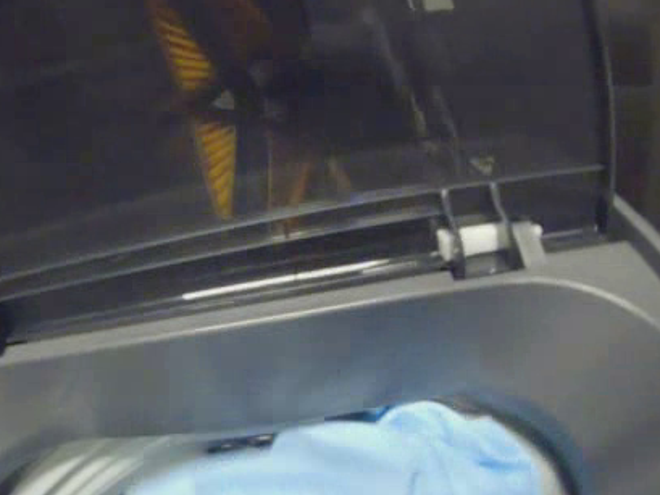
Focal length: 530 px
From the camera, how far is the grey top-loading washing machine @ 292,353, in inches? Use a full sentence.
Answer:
The grey top-loading washing machine @ 292,353 has a depth from the camera of 7.2 in.
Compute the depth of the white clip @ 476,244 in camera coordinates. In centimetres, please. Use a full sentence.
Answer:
Along the camera's viewing axis, the white clip @ 476,244 is 18.6 cm out.
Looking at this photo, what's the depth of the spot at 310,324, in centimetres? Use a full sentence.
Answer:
The camera is separated from the spot at 310,324 by 17.6 cm.
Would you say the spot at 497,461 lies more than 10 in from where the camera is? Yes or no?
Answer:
No
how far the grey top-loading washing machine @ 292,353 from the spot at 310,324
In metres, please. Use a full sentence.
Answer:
The direct distance between the grey top-loading washing machine @ 292,353 and the spot at 310,324 works out to 0.015 m.
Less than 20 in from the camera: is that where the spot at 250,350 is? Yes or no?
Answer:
Yes
